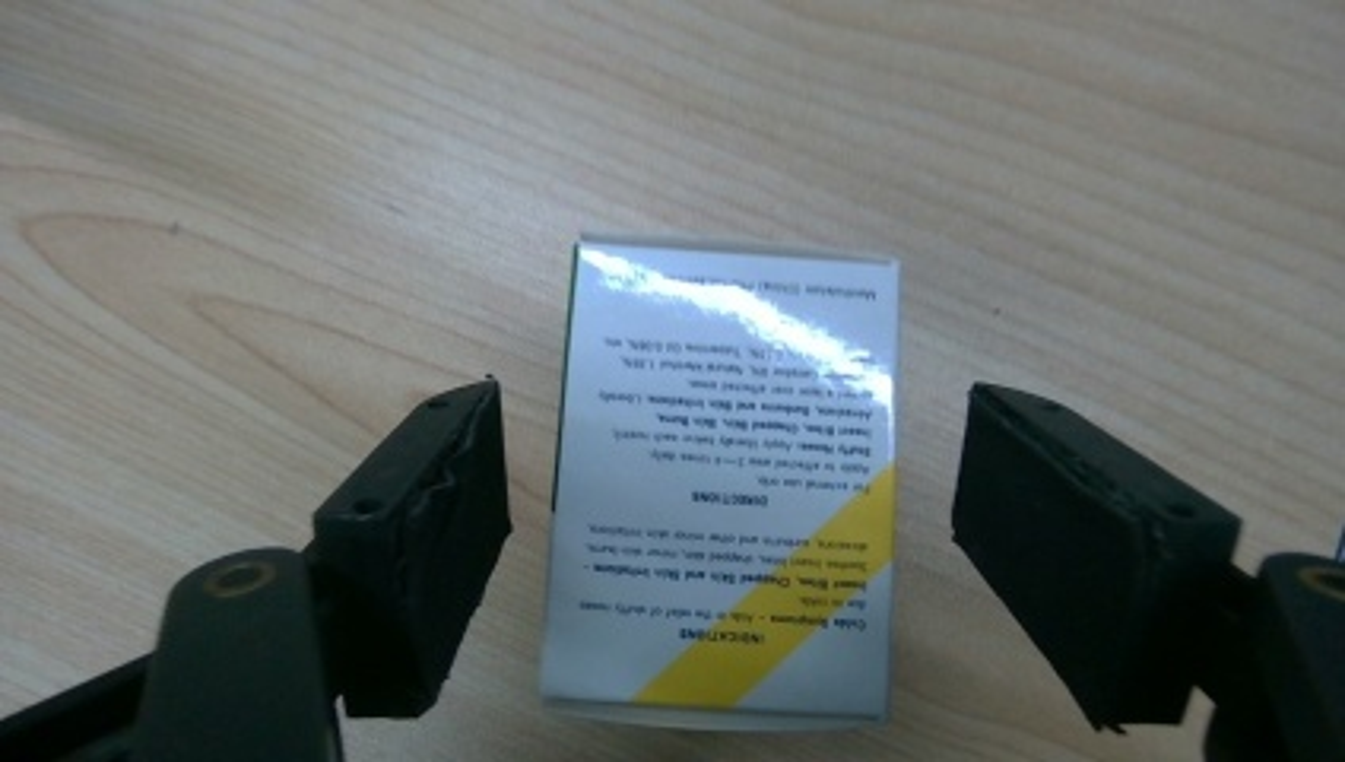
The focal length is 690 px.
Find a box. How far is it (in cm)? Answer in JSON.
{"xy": [724, 531], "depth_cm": 8.9}
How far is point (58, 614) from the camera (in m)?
0.131
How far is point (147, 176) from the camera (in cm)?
14.1
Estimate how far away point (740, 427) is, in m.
0.091
